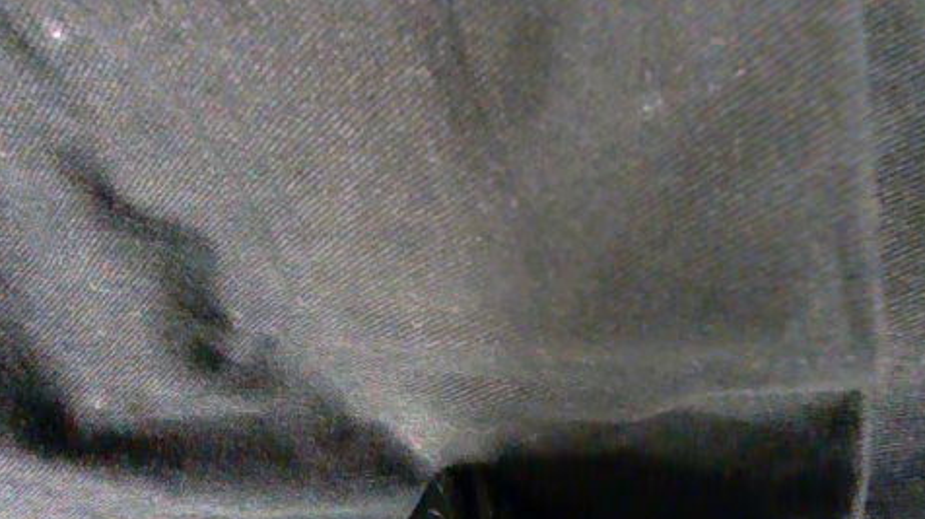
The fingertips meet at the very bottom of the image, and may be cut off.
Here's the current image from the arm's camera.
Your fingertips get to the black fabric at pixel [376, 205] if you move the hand 1 cm left, 5 cm up and 0 cm forward.
